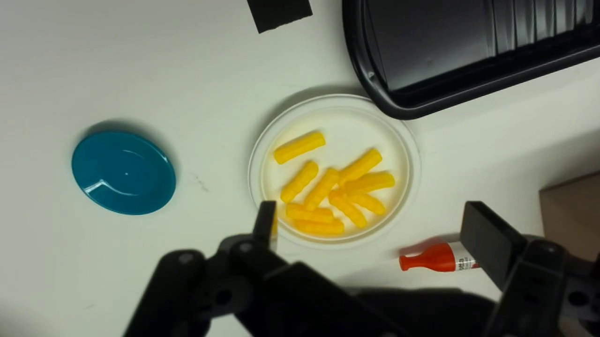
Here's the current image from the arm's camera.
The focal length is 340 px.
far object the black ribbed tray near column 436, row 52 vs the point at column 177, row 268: black ribbed tray near column 436, row 52
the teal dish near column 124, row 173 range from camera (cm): 35.0
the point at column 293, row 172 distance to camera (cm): 36.2
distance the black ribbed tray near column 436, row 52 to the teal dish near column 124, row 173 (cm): 32.1
